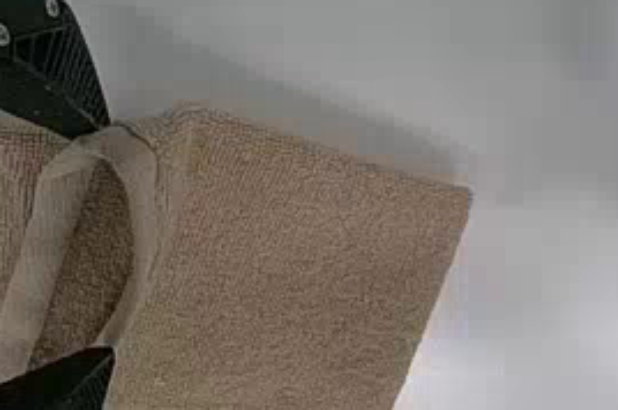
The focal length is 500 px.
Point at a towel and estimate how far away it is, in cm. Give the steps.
Position in the image: (220, 249)
Edges: (4, 234), (409, 361)
Size in pixels = √((409 - 4)² + (361 - 234)²) = 424 px
True size ≈ 20.2 cm
Depth = focal length × true size / size in pixels = 500 × 20.2 / 424 = 23.8 cm
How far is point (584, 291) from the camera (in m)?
0.321
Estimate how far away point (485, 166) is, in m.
0.261
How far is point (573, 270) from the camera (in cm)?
31.0
